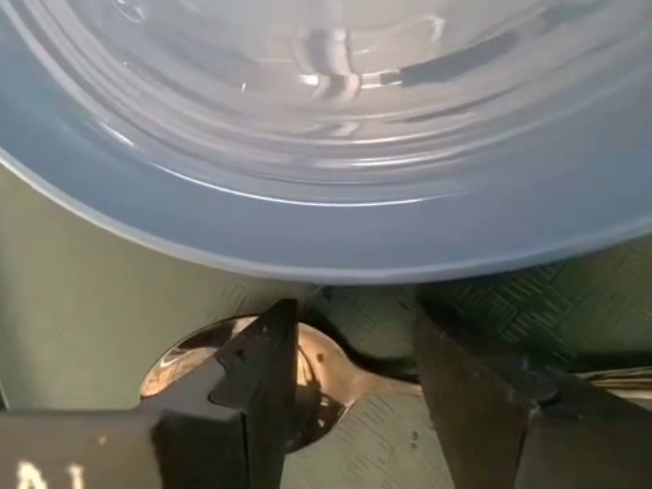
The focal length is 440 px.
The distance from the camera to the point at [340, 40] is 11.0 cm.
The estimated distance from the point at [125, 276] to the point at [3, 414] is 11.3 cm.
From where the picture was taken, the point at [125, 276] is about 14.1 cm away.
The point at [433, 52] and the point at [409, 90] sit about 1.1 cm from each other.
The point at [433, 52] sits 10.8 cm from the camera.
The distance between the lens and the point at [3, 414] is 3.5 cm.
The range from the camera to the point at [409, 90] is 10.9 cm.
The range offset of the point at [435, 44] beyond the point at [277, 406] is 2.9 cm.
